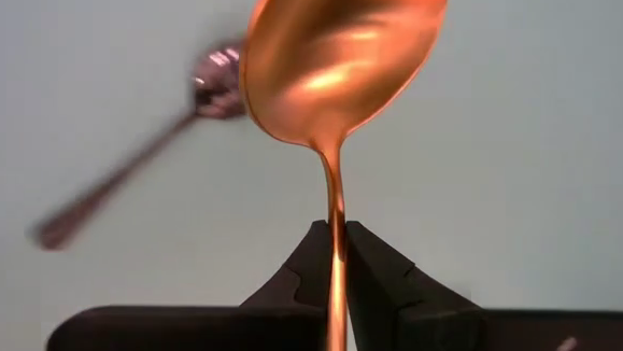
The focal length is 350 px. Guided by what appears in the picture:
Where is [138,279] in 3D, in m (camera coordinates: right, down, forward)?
(-0.105, 0.063, 0.208)

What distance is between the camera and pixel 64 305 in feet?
0.656

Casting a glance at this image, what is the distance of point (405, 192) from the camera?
0.238m

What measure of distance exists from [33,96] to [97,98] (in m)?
0.029

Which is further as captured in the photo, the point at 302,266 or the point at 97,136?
the point at 97,136

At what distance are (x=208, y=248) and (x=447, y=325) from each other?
0.190 meters

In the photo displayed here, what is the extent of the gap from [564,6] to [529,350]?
0.895ft

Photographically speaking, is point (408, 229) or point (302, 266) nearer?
point (302, 266)

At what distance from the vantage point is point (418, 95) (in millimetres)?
221

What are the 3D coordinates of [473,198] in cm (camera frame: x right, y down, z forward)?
(11.7, 1.7, 25.4)

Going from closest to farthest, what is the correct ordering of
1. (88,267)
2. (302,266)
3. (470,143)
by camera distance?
1. (302,266)
2. (88,267)
3. (470,143)

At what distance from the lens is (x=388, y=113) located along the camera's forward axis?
220mm

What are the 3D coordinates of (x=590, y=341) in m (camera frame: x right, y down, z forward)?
(0.029, 0.017, 0.036)

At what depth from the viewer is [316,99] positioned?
0.351 feet

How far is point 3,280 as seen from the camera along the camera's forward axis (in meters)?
0.188

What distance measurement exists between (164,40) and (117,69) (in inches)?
1.10

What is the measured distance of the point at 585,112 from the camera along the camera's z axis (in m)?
0.257

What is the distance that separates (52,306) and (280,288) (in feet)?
0.677

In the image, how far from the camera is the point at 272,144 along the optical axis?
0.207 metres

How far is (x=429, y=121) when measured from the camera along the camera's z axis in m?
0.229

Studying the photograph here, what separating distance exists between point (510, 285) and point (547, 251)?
0.134 feet

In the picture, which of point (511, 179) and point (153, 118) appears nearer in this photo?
point (153, 118)

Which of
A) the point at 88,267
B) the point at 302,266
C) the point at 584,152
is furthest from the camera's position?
the point at 584,152
